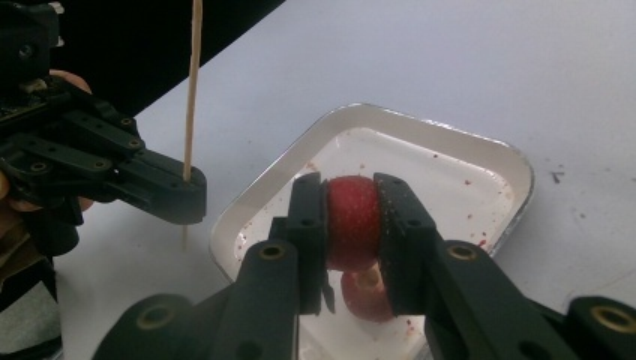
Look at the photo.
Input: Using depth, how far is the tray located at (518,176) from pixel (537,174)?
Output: About 0.019 metres, straight-line.
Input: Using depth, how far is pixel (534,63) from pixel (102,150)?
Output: About 0.277 metres, straight-line.
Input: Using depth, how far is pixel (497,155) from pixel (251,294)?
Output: About 0.163 metres, straight-line.
